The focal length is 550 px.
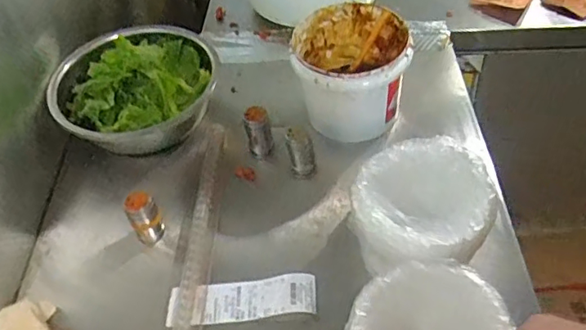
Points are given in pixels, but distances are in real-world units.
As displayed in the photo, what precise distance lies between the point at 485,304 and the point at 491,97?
63.1 cm

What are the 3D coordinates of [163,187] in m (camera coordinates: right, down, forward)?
(-0.210, 0.036, 0.914)

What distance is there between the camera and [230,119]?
38.24 inches

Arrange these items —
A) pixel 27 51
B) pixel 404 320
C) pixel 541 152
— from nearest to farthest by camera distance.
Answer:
pixel 404 320
pixel 27 51
pixel 541 152

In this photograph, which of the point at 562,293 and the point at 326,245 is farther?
the point at 562,293

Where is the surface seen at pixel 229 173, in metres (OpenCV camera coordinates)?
(-0.101, 0.012, 0.895)

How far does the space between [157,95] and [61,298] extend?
334mm

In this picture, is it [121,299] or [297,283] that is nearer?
[297,283]

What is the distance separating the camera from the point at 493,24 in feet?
3.301

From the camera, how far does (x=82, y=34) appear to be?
956mm

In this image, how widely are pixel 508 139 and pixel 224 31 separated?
69.0 centimetres

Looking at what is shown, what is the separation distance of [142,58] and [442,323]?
2.040ft

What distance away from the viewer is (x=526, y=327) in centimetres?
40.9

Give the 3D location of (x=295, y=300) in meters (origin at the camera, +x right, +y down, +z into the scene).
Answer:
(0.004, 0.180, 0.749)

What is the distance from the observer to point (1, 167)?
0.796 metres

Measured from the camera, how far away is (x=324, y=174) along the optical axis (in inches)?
37.12

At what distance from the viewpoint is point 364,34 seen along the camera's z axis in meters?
0.917

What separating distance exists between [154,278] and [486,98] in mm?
748

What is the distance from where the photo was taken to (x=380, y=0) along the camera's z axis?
1061mm

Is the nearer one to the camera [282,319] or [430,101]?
[282,319]

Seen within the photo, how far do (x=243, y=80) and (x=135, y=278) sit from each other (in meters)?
0.385

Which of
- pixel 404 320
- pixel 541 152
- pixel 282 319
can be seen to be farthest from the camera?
pixel 541 152

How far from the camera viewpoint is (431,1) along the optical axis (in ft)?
3.421
